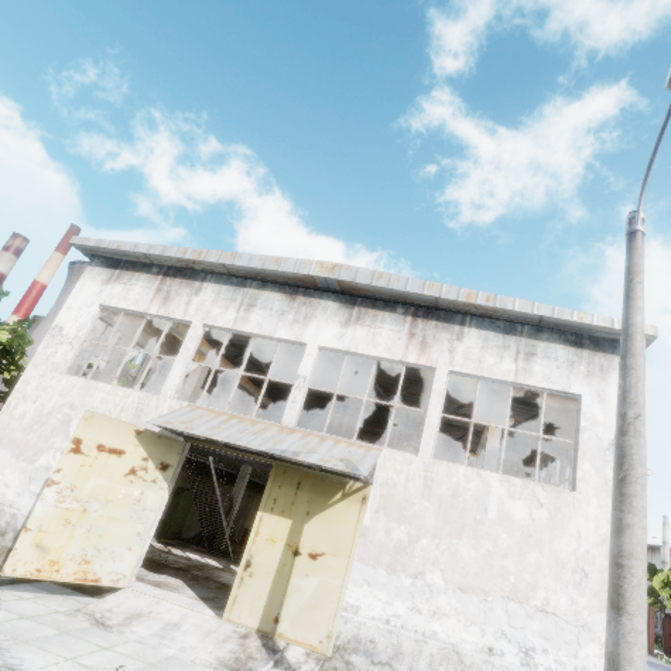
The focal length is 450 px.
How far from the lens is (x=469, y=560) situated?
1088cm

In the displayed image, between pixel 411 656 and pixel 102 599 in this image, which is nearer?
pixel 411 656

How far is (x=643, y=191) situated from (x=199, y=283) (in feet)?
44.2

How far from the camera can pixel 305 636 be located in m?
11.0

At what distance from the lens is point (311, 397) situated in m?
29.7

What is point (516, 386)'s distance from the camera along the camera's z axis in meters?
12.6

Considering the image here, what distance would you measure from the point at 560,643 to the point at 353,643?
4.72 metres

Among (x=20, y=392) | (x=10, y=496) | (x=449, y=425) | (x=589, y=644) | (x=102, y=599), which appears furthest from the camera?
(x=449, y=425)

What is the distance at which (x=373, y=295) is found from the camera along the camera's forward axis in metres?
14.7

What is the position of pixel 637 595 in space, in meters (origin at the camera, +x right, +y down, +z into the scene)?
(3.43, 2.95, 4.80)

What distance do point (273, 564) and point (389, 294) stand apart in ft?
27.1

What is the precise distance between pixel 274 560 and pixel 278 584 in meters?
0.56

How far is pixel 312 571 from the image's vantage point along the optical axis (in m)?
11.6

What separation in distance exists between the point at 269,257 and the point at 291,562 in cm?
919

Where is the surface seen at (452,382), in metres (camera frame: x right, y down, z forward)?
(5.30, 2.11, 19.74)

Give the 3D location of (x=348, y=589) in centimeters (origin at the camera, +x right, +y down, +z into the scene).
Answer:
(37, 630, 1123)

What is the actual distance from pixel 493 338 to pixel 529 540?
552 cm

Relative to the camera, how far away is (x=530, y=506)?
11069 millimetres

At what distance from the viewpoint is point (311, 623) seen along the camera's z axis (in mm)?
11091

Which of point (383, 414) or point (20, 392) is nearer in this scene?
point (20, 392)

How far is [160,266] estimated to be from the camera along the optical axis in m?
17.0

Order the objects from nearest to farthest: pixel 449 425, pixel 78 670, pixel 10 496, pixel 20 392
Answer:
pixel 78 670 < pixel 10 496 < pixel 20 392 < pixel 449 425

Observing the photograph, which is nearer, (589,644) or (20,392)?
(589,644)
